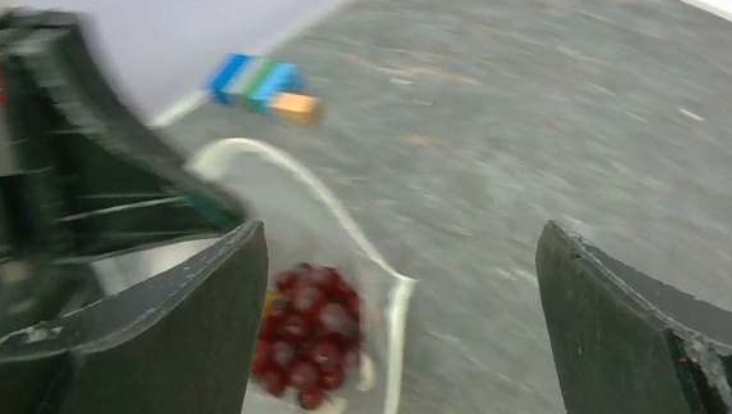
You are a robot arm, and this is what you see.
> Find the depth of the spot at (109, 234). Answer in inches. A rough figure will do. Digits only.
10
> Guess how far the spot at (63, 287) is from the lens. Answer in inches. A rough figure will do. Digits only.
10
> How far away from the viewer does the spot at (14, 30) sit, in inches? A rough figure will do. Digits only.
9
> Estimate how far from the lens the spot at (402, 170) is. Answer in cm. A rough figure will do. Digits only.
59
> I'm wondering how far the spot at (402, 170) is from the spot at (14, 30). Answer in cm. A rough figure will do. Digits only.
41
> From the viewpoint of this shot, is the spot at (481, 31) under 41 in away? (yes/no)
Yes
